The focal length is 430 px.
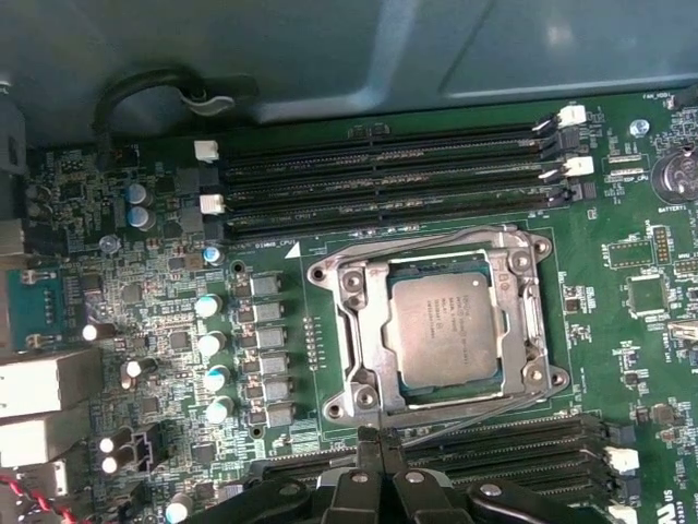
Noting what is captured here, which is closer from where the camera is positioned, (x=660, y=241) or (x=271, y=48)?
(x=271, y=48)

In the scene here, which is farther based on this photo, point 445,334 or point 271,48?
point 445,334

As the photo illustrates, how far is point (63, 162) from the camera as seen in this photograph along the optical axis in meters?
0.173

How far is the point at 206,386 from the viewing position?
0.542ft

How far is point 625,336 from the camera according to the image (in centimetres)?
18.3

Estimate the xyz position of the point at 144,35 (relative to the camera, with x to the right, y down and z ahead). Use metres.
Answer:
(-0.056, -0.063, 0.117)

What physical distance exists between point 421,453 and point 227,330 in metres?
0.092

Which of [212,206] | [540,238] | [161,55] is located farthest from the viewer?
[540,238]

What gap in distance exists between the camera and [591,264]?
0.183 meters

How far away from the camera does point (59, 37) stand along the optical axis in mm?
111

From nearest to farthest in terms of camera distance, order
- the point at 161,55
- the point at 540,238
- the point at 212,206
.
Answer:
the point at 161,55, the point at 212,206, the point at 540,238

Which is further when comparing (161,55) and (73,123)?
(73,123)

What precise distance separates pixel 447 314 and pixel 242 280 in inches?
3.27

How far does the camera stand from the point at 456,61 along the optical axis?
0.484ft

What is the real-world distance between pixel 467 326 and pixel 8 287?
6.85 inches

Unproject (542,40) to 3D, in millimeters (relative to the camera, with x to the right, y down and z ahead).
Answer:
(63, -74, 140)

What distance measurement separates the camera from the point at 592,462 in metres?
0.172

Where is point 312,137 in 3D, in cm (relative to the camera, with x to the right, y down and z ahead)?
(-1.5, -5.4, 17.8)

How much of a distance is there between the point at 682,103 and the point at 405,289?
0.493 feet

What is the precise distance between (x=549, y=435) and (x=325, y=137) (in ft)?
0.502

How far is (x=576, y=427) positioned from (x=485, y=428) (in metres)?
0.037

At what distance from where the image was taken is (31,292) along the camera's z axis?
0.164 metres

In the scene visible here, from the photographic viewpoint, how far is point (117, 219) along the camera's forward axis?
0.567ft
